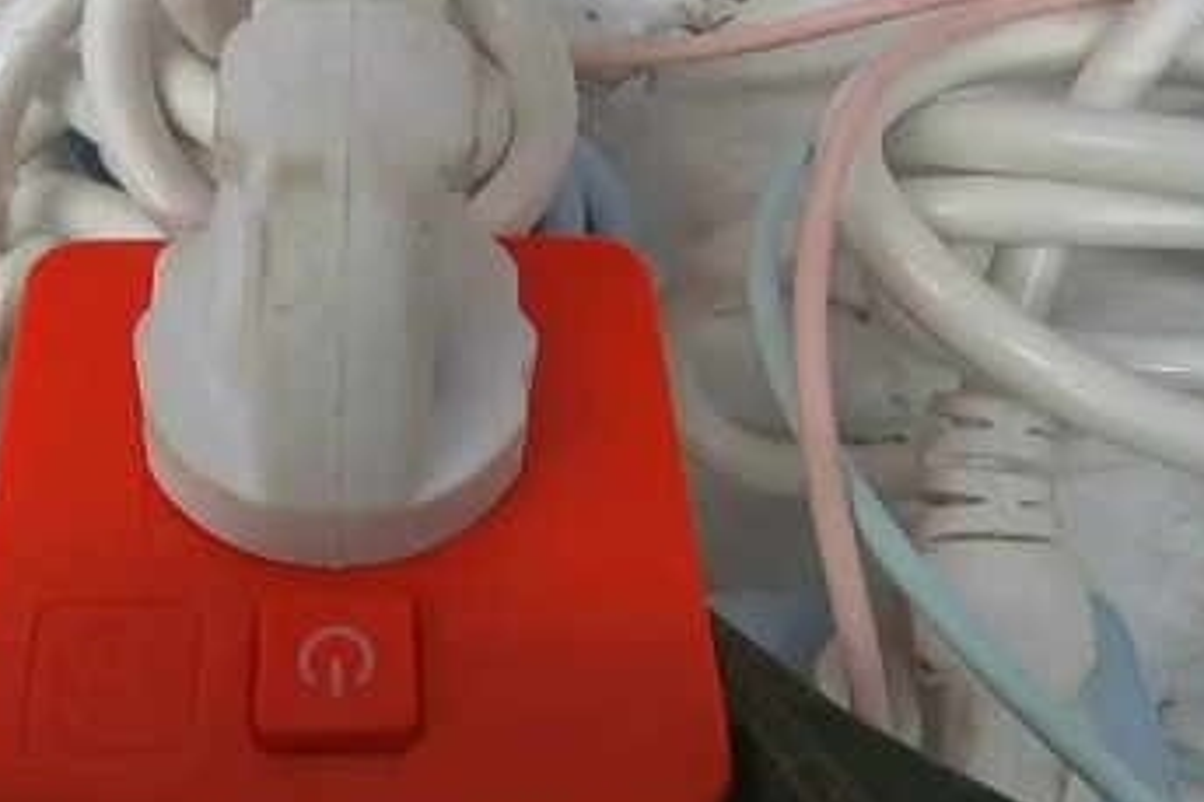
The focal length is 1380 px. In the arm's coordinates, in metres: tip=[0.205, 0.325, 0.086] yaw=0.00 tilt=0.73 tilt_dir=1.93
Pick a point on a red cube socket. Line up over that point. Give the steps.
Red cube socket: at (337, 653)
Going straight down, the gripper lands at: (359, 633)
Offset right in the picture ~ 0.014 m
Offset up in the picture ~ 0.014 m
Picture right, in the arm's axes = (cos(yaw), sin(yaw)) = (cos(0.00), sin(0.00)) = (1.000, 0.000)
Picture up, in the arm's axes = (-sin(yaw), cos(yaw)) = (0.000, 1.000)
Move = offset right * picture right + offset up * picture up = 0.014 * (1.000, 0.000) + 0.014 * (0.000, 1.000) = (0.014, 0.014) m
New position = tip + move = (0.205, 0.325) + (0.014, 0.014) = (0.219, 0.339) m
Distance to move = sqrt(0.014**2 + 0.014**2) = 0.01980 m
Lined up before the move (within 0.02 m)? 0.01980 < 0.02, so yes
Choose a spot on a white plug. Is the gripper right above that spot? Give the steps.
White plug: at (330, 341)
Going straight down, the gripper lands at: (359, 633)
Offset right in the picture ~ 0.013 m (measured parallel to the ground, though from here the point appears left of the landing spot)
Offset up in the picture ~ 0.036 m
Picture right, in the arm's axes = (cos(yaw), sin(yaw)) = (cos(0.00), sin(0.00)) = (1.000, 0.000)
Picture up, in the arm's axes = (-sin(yaw), cos(yaw)) = (0.000, 1.000)
Move = offset right * picture right + offset up * picture up = 0.013 * (1.000, 0.000) + 0.036 * (0.000, 1.000) = (0.013, 0.036) m
New position = tip + move = (0.205, 0.325) + (0.013, 0.036) = (0.218, 0.361) m
Distance to move = sqrt(0.013**2 + 0.036**2) = 0.038 m
Lined up (within 0.02 m)? 0.038 >= 0.02, so no
